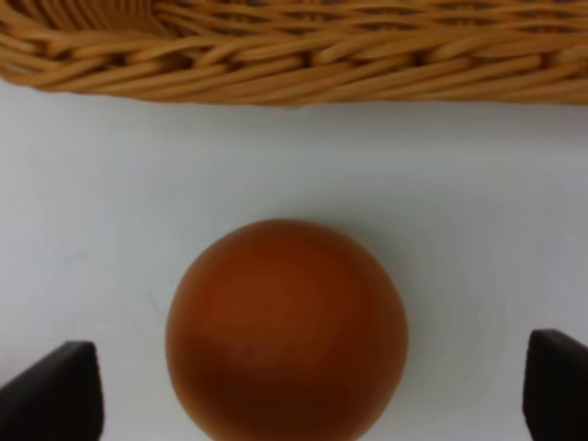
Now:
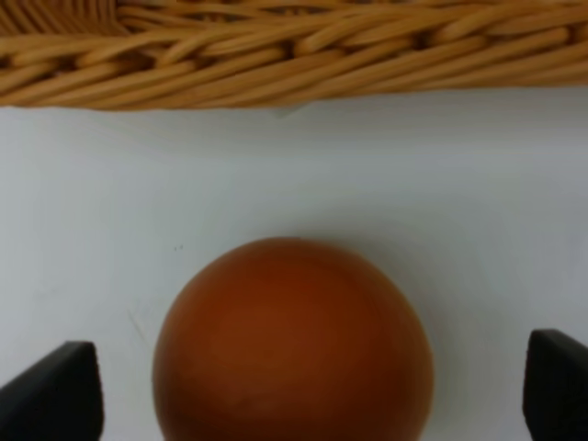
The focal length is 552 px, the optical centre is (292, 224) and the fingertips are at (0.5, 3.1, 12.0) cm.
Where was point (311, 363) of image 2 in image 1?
[300, 322]
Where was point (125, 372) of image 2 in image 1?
[138, 335]
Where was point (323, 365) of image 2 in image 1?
[310, 324]
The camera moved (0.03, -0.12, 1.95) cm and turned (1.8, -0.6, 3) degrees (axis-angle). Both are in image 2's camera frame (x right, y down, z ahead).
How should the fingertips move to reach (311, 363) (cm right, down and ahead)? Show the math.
In image 1: (300, 322)
Lens distortion: small
Without the rotation = (300, 322) rotated by (-1.8, 0.6, -3) degrees = (311, 339)
Shift in y = 339 - 363 = -24 px
Pixels from centre = 339 - 224 = 115 px
Depth = (focal length × move down - pixels from centre × move ahead) / shift = (552 × (-0.12) - 115 × 1.95) / (-24) = (-66.24 - 224.25) / (-24) = -290.49 / (-24) = 12.1 cm
Right of the camera = (x - centre x) × depth / focal length = (311 - 292) × 12.1 / 552 = 0.4 cm
Down from the camera = (y - centre y) × depth / focal length = (363 - 224) × 12.1 / 552 = 3.0 cm
From the fingertips = (right, down, depth) - fingertips = (0.4, 3.0, 12.1) - (0.5, 3.1, 12.0) = (-0.1, -0.1, 0.1) cm
Between the fingers? yes
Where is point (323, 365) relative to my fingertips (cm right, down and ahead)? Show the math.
In image 1: (310, 324)
Lens distortion: small
Without the rotation = (310, 324) rotated by (-1.8, 0.6, -3) degrees = (322, 341)
Shift in y = 341 - 365 = -24 px
Pixels from centre = 341 - 224 = 117 px
Depth = (focal length × move down - pixels from centre × move ahead) / shift = (552 × (-0.12) - 117 × 1.95) / (-24) = (-66.24 - 228.15) / (-24) = -294.39 / (-24) = 12.3 cm
Right of the camera = (x - centre x) × depth / focal length = (323 - 292) × 12.3 / 552 = 0.7 cm
Down from the camera = (y - centre y) × depth / focal length = (365 - 224) × 12.3 / 552 = 3.1 cm
From the fingertips = (right, down, depth) - fingertips = (0.7, 3.1, 12.3) - (0.5, 3.1, 12.0) = (0.2, 0.0, 0.3) cm
Between the fingers? yes
